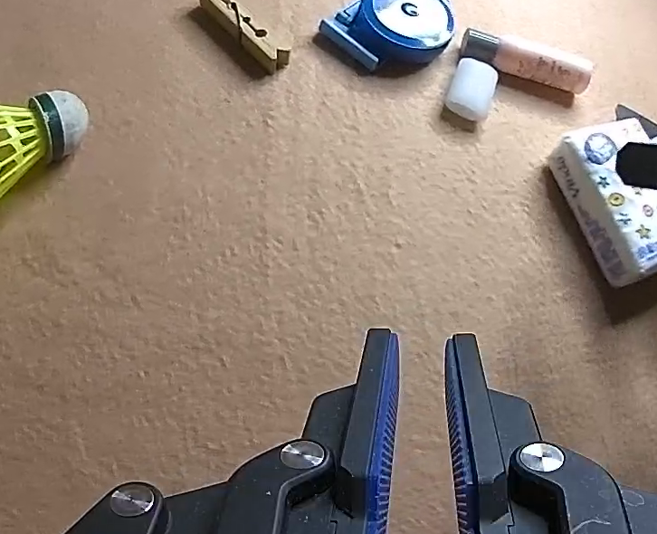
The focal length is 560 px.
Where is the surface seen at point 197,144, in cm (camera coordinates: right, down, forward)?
(-5.8, -5.1, 23.4)

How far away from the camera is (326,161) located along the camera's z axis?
0.792 ft

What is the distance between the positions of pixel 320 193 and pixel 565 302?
0.12 meters

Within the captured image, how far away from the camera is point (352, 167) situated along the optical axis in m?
0.24

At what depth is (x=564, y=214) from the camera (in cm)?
25.4

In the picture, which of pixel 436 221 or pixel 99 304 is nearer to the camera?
pixel 99 304

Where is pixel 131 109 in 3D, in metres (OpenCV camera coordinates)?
(-0.091, -0.067, 0.234)

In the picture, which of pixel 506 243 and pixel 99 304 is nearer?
pixel 99 304

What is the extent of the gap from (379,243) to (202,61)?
12.2cm

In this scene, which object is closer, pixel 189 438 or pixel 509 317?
pixel 189 438

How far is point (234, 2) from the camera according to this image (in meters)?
0.25

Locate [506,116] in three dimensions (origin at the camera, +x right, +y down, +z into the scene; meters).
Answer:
(0.091, -0.077, 0.271)

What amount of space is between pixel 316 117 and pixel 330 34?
5.0 centimetres

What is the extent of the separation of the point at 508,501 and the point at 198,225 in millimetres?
172

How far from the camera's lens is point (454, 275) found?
0.23 meters

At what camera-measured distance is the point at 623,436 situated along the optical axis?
21.5cm

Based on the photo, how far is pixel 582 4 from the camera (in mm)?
324

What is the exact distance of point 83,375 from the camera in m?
0.19

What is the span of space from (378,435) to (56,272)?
16.3cm

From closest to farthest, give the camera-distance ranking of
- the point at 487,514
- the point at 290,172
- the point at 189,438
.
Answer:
1. the point at 487,514
2. the point at 189,438
3. the point at 290,172

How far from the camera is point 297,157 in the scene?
0.786 ft

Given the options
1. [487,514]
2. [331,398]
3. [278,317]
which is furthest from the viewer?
[278,317]

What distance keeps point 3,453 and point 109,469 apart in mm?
43
